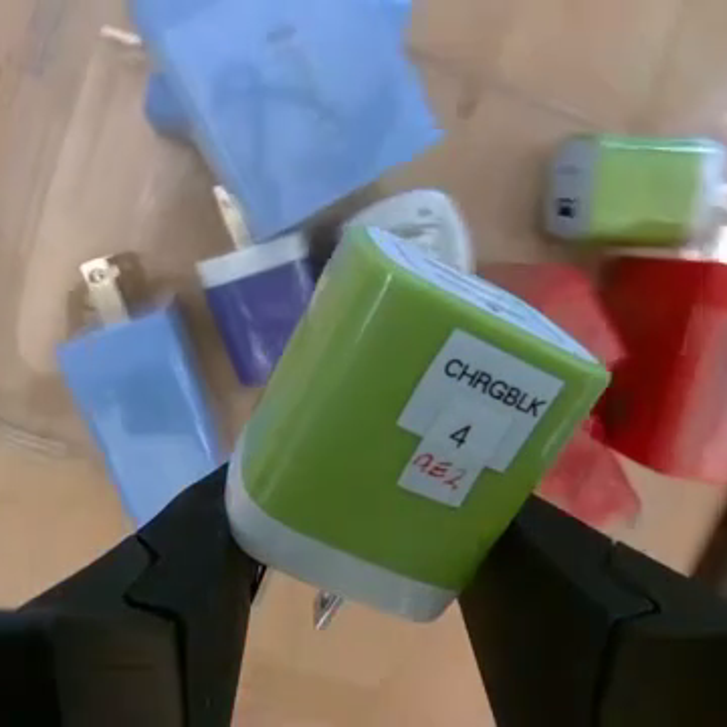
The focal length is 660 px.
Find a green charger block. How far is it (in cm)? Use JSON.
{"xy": [433, 392], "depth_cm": 7.1}
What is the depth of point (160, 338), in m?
0.145
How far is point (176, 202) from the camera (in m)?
0.189
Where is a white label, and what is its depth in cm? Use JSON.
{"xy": [477, 374], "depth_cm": 7.0}
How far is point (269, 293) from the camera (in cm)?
15.3
